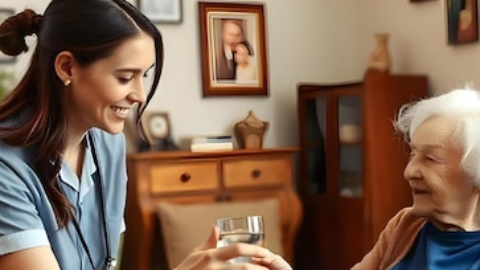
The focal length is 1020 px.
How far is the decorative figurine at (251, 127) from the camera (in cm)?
505.5
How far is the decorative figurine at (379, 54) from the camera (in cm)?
490.2
